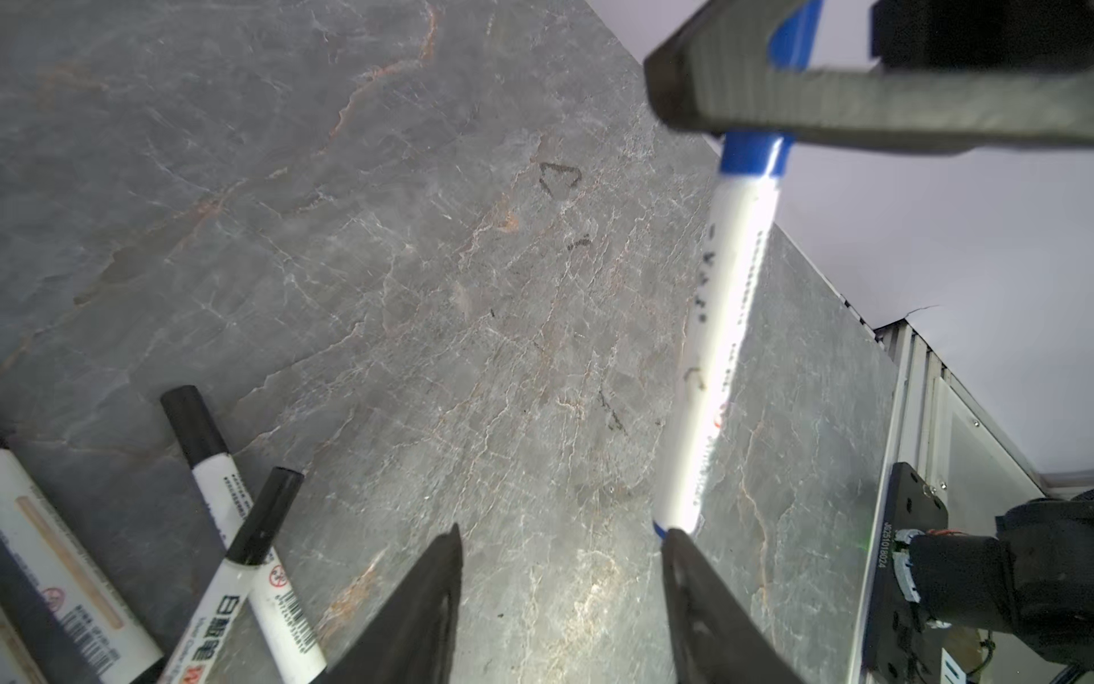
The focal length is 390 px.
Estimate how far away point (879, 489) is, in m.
0.374
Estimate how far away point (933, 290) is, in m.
0.487
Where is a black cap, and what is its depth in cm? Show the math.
Location: (199, 438)
Opposite edges: (176, 387), (208, 457)
Apparent span = sqrt((208 - 176)^2 + (457 - 387)^2) = 77 px
Physical span: about 3.3 cm
Depth = focal length * physical span / apparent span = 390 * 3.3 / 77 = 16.7 cm
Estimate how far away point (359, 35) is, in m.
0.302
